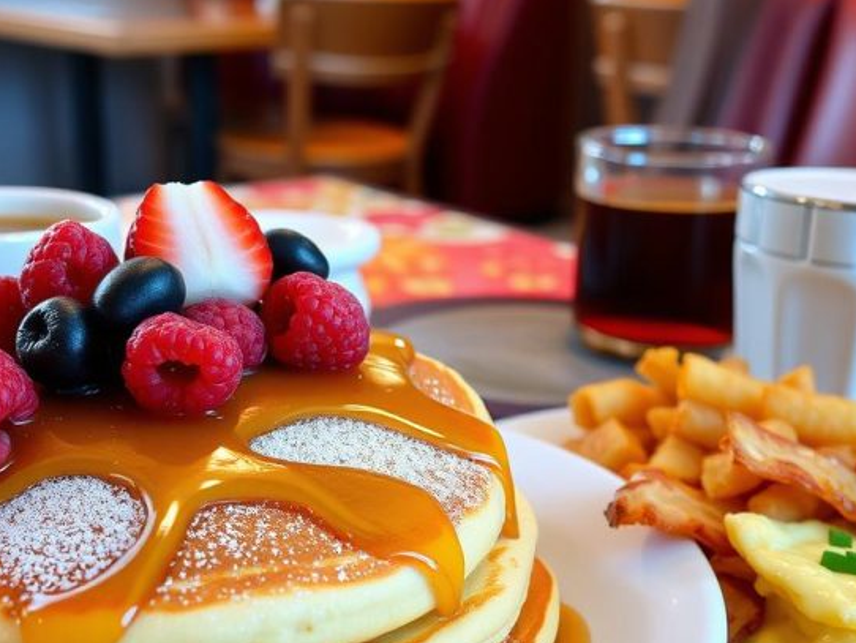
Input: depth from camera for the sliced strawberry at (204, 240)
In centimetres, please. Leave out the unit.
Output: 34.8
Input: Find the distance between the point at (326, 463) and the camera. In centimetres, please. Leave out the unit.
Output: 32.0
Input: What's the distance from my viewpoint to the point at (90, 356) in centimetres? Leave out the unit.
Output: 32.8
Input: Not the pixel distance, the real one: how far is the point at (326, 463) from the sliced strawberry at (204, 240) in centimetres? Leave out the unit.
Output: 6.0
